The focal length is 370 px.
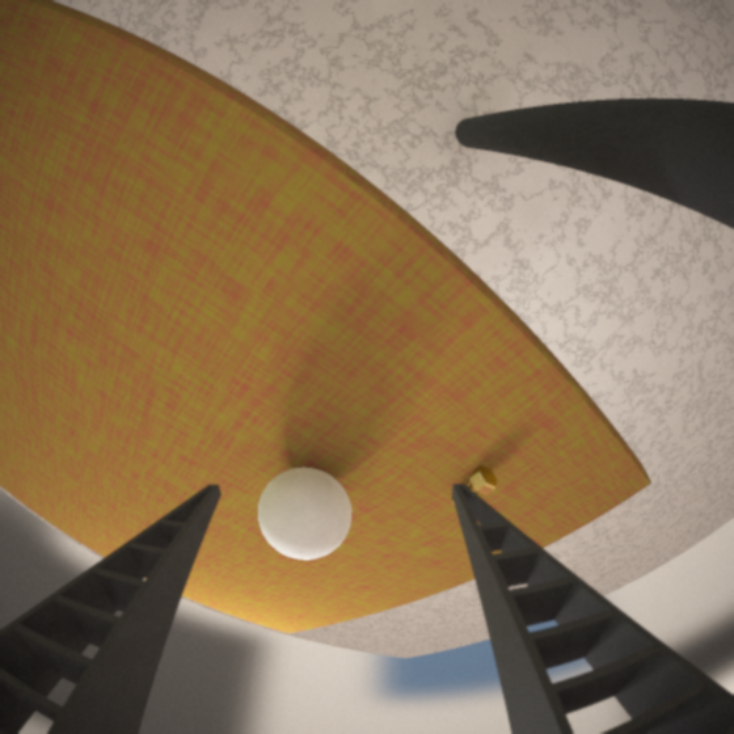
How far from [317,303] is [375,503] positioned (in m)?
0.18

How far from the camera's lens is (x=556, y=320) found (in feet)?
3.84

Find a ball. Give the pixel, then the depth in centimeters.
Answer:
(304, 513), 21.4 centimeters

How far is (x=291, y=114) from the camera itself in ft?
2.75

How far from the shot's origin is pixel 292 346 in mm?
203

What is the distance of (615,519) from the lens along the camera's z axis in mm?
1978

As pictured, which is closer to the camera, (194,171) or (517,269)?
(194,171)

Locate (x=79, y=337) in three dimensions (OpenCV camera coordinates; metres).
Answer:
(-0.204, -0.021, 0.205)

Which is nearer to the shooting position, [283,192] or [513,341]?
[283,192]

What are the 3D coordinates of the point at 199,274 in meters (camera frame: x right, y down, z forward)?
(-0.089, -0.049, 0.179)

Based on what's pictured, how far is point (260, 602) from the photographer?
48.3cm

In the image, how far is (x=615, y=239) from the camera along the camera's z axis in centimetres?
97.7

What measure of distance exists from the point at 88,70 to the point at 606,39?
1268 mm

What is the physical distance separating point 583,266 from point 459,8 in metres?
0.89

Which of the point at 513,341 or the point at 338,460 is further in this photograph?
the point at 338,460

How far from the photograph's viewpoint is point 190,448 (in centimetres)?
26.3

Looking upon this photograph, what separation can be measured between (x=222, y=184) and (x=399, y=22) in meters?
0.99

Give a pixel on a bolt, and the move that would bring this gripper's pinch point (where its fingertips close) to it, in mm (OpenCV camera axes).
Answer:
(481, 481), offset (91, 43, 137)

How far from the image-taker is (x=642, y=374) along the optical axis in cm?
128.1
